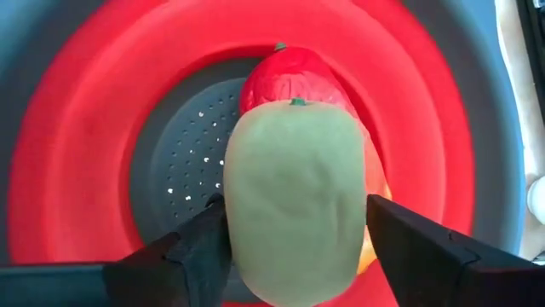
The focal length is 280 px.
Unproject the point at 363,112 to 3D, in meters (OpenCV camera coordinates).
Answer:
(0.048, -0.024, 0.149)

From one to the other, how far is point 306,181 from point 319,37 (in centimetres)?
7.6

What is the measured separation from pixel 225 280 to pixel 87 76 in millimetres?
77

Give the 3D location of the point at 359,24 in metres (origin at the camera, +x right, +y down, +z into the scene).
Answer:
(0.038, -0.058, 0.121)

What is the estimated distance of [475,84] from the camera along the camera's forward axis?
0.389 feet

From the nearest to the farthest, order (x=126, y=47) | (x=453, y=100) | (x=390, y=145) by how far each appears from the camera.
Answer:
1. (x=126, y=47)
2. (x=453, y=100)
3. (x=390, y=145)

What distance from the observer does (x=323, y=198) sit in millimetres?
85

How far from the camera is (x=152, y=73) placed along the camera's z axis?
0.11m

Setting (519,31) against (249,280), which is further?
(519,31)

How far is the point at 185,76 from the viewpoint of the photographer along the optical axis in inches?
4.91

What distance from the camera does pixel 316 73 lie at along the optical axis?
0.12 meters

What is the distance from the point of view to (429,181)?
143 mm

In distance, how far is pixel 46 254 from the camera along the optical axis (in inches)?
3.34

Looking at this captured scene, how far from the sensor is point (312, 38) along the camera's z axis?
127 mm

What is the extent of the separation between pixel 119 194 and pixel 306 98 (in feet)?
0.29

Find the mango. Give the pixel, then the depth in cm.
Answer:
(293,72), 12.2 cm

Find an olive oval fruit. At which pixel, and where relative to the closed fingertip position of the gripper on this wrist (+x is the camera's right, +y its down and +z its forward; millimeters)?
[293,200], offset (-4, -5, -25)

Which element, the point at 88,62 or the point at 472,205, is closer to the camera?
the point at 88,62

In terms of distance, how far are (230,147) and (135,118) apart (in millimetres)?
52
